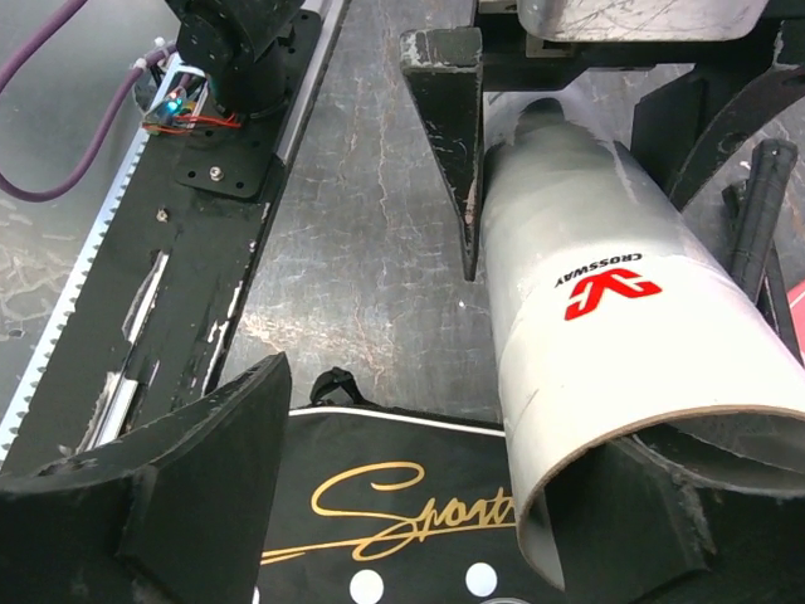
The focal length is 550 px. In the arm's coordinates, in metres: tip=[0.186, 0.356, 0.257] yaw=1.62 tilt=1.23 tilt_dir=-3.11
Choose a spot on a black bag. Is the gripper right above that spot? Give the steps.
Black bag: pixel (391, 531)
Spot straight below the gripper: (386, 439)
Gap right in the picture: about 0.004 m
Gap up in the picture: about -0.053 m
Picture right, in the arm's axes = (cos(yaw), sin(yaw)) = (cos(1.62), sin(1.62)) = (-0.049, 0.999)
Picture up, in the arm's axes = (-sin(yaw), cos(yaw)) = (-0.999, -0.049)
Move = gap right * picture right + gap up * picture up = 0.004 * (-0.049, 0.999) + (-0.053) * (-0.999, -0.049) = (0.053, 0.007) m
Target = tip + move = (0.186, 0.356) + (0.053, 0.007) = (0.239, 0.363) m
Distance to move = sqrt(0.053^2 + 0.007^2) = 0.053 m
Lined up (within 0.02 m)? 0.053 >= 0.02, so no
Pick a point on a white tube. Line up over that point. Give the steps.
White tube: pixel (637, 345)
Spot straight below the gripper: (386, 439)
Gap right in the picture: about 0.037 m
Gap up in the picture: about -0.010 m (as if seen from straight overhead; perspective puts the point's pixel above the landing spot)
Picture right, in the arm's axes = (cos(yaw), sin(yaw)) = (cos(1.62), sin(1.62)) = (-0.049, 0.999)
Picture up, in the arm's axes = (-sin(yaw), cos(yaw)) = (-0.999, -0.049)
Move = gap right * picture right + gap up * picture up = 0.037 * (-0.049, 0.999) + (-0.010) * (-0.999, -0.049) = (0.008, 0.037) m
Target = tip + move = (0.186, 0.356) + (0.008, 0.037) = (0.194, 0.393) m
Distance to move = sqrt(0.008^2 + 0.037^2) = 0.038 m
Lined up before the move (within 0.02 m)? 0.038 >= 0.02, so no
